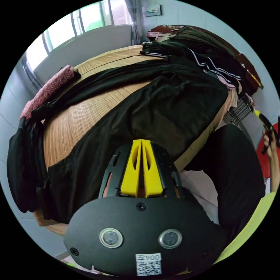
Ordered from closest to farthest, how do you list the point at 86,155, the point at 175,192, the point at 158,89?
the point at 175,192
the point at 86,155
the point at 158,89

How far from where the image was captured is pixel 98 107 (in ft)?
0.796

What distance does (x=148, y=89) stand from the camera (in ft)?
0.788

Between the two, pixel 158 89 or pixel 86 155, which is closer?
pixel 86 155

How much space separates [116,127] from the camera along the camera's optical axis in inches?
7.57

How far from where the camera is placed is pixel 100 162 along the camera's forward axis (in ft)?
0.550

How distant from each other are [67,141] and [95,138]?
12.5cm

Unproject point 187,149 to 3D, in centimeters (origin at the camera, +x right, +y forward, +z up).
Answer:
(11.4, 18.2, -1.6)

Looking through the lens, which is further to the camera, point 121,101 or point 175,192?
point 121,101

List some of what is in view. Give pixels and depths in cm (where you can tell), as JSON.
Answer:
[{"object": "pink rolled blanket", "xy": [49, 87]}, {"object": "black pants", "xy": [140, 116], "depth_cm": 20.3}]

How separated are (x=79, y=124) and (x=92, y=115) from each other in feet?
0.176

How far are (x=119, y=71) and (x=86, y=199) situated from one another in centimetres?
50.9

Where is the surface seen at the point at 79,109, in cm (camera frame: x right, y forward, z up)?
(-23.8, 25.1, 13.0)

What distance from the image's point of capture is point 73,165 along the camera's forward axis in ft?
0.545

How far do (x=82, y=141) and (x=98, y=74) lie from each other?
0.371 m

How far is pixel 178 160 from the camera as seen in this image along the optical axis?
0.583ft

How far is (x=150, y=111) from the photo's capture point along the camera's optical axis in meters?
0.208

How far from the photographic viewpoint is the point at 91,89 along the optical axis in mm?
276
